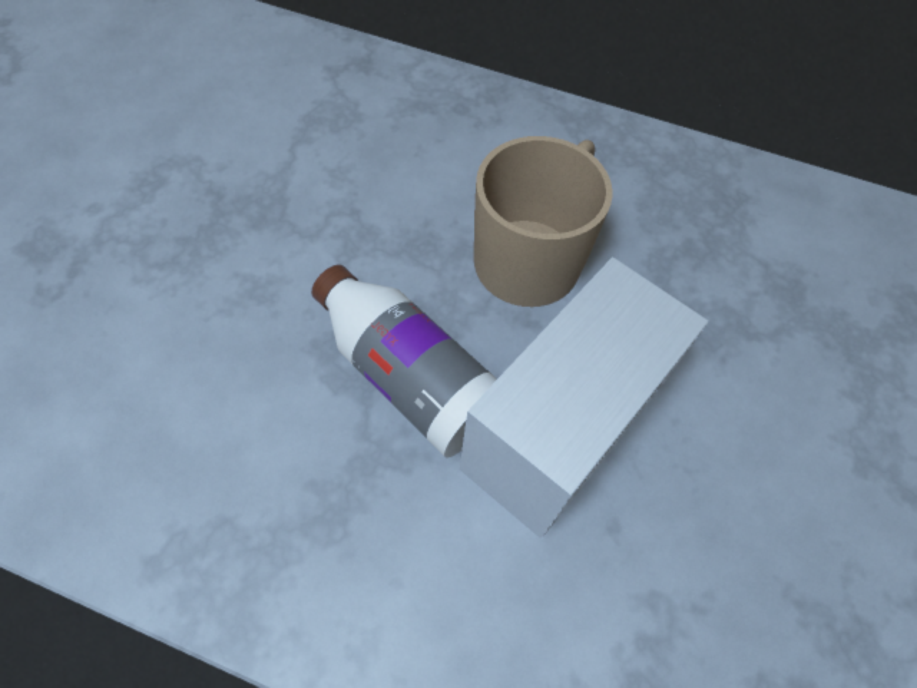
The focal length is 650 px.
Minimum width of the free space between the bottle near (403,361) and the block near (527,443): 3 mm
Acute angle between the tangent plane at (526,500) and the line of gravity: 0°
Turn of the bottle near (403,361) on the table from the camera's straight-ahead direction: 49°
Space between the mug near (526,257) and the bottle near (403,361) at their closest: 60 mm
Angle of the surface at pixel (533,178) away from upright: 2°
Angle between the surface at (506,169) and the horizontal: 88°
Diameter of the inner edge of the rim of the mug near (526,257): 80 mm
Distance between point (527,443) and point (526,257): 142 mm
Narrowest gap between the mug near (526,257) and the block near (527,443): 29 mm
